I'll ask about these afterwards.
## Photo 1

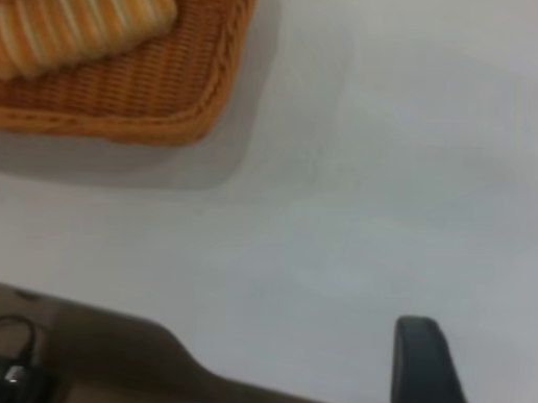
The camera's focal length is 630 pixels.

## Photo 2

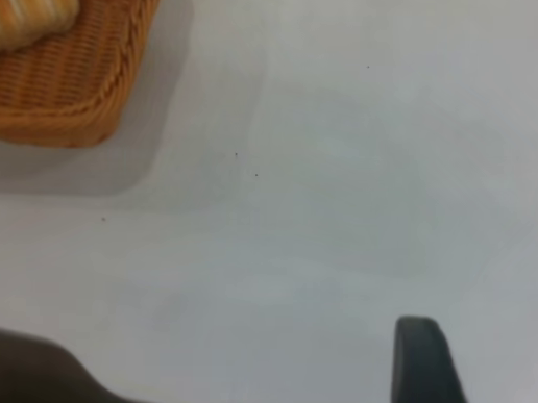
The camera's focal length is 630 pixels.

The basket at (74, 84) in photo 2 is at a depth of 18 in.
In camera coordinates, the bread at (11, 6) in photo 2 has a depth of 18 in.
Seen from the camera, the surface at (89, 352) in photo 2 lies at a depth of 16 in.
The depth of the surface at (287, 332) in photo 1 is 17 in.
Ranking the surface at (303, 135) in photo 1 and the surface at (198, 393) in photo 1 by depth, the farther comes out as the surface at (198, 393) in photo 1.
